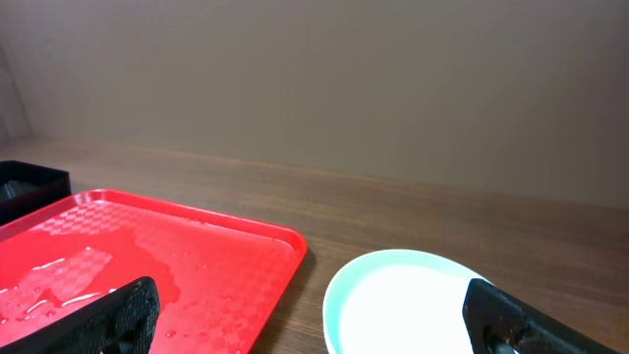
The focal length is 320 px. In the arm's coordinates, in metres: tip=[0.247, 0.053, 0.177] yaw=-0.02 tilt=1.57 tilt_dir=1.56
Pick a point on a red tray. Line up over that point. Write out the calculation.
Red tray: at (110, 236)
Spot straight below the gripper: below the picture
Gap right in the picture ≈ -0.277 m
Gap up in the picture ≈ 0.286 m
Picture right, in the arm's axes = (cos(yaw), sin(yaw)) = (cos(-0.02), sin(-0.02)) = (1.000, -0.020)
Picture up, in the arm's axes = (-sin(yaw), cos(yaw)) = (0.020, 1.000)
Move = gap right * picture right + gap up * picture up = -0.277 * (1.000, -0.020) + 0.286 * (0.020, 1.000) = (-0.271, 0.292) m
New position = tip + move = (0.247, 0.053) + (-0.271, 0.292) = (-0.024, 0.345) m
Distance to move = sqrt((-0.271)^2 + 0.292^2) = 0.398 m
Lined up before the move (within 0.02 m)? 0.398 >= 0.02, so no
